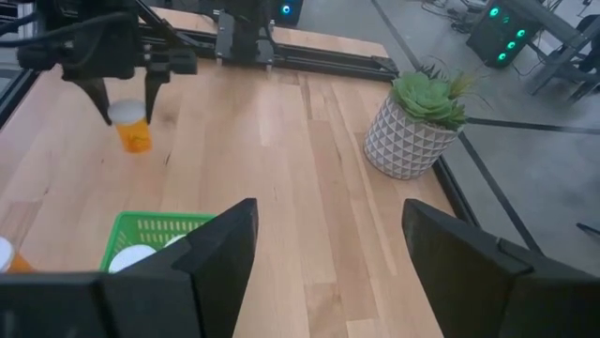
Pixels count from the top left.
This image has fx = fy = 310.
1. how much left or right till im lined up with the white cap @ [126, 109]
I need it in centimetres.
23.7 cm left
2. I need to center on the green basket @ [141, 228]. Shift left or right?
Left
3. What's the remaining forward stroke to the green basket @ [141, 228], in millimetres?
About 210 mm
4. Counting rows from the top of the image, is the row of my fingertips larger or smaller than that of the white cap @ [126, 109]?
Larger
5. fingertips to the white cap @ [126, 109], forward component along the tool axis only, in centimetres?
About 29.7 cm
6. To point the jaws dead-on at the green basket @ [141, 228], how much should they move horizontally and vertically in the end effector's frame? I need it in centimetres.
19.6 cm left and 13.3 cm down
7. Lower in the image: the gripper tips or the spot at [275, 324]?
The spot at [275, 324]
